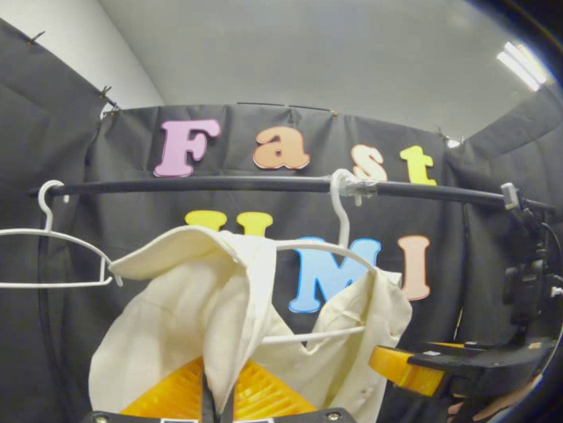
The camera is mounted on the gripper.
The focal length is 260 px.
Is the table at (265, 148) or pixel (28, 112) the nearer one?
no table in view
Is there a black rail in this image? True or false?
true
